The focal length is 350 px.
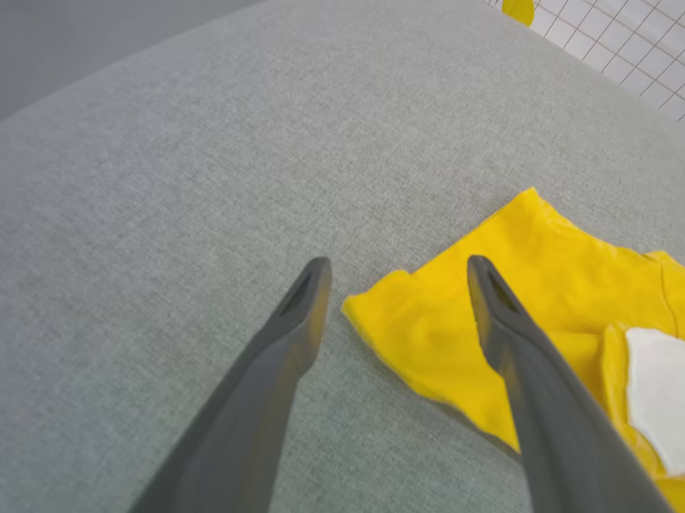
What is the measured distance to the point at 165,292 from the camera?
5.67 inches

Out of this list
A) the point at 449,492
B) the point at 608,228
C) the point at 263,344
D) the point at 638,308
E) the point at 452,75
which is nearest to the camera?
the point at 263,344

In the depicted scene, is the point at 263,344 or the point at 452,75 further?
the point at 452,75

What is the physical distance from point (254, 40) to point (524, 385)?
252 mm

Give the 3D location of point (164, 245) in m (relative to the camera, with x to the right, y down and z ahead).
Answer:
(-0.073, -0.005, 0.152)

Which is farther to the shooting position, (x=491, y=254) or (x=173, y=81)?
(x=173, y=81)

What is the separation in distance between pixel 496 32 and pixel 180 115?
10.61 inches

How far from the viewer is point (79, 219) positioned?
153mm

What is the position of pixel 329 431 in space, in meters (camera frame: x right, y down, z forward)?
(-0.005, 0.064, 0.130)

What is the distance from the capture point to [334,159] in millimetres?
181

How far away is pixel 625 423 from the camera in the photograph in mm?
111

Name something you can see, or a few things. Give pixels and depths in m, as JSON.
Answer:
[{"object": "garment", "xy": [571, 298], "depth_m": 0.154}]

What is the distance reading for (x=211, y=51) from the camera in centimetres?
21.7

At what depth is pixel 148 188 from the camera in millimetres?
163

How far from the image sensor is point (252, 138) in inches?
7.17

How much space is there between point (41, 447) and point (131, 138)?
0.13 meters

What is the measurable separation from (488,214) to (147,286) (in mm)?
159

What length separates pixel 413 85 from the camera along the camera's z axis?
0.719 feet
